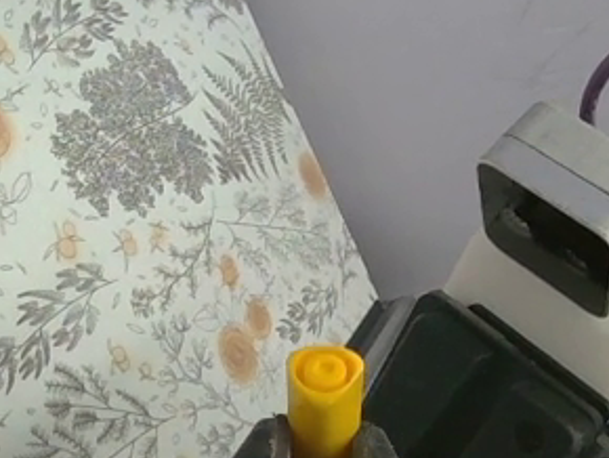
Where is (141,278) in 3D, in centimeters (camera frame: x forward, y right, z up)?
(46.3, -9.1, -2.8)

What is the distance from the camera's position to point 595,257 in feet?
0.63

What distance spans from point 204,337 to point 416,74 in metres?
0.32

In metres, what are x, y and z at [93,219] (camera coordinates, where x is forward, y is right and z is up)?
(0.445, -0.112, 0.004)

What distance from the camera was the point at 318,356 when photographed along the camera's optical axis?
13.2cm

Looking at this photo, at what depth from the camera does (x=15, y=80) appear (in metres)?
0.43

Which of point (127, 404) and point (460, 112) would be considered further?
point (460, 112)

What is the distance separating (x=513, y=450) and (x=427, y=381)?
0.03m

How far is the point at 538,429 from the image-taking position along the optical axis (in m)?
0.20

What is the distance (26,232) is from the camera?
40.1cm

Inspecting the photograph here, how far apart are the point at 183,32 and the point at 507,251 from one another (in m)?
0.41

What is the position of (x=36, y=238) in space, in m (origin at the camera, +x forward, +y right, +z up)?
(0.405, -0.129, -0.005)

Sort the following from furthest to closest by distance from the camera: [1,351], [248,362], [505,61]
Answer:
1. [505,61]
2. [248,362]
3. [1,351]

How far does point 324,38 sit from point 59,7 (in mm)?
286

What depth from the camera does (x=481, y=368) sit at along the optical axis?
209 mm

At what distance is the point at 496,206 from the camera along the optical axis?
21.1 cm

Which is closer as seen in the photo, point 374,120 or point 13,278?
point 13,278

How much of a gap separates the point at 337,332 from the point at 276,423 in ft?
1.67

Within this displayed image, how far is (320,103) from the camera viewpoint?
738mm

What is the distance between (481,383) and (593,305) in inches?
1.35

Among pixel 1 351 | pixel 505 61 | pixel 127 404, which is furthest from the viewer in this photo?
pixel 505 61

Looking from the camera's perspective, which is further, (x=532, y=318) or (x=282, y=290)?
(x=282, y=290)

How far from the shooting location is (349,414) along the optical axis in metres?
0.13
